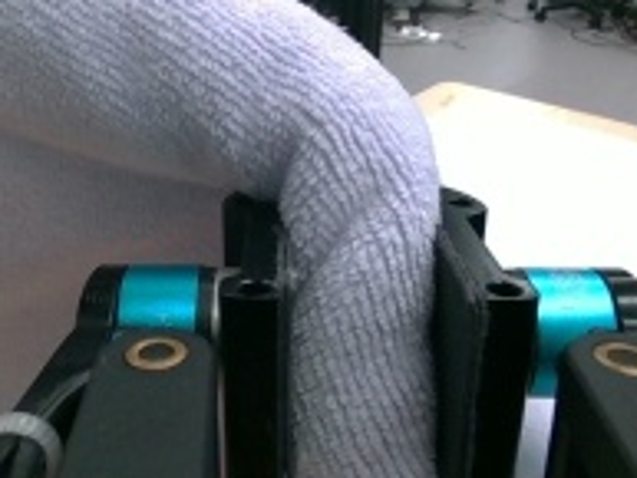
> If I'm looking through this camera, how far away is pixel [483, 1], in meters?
3.968 m
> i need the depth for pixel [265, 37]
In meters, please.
0.092 m
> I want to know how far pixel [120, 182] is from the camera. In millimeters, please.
112 mm
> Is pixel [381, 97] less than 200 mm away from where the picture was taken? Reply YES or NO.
YES
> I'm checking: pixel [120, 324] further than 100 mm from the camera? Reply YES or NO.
NO
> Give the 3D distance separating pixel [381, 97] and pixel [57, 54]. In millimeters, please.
43 mm
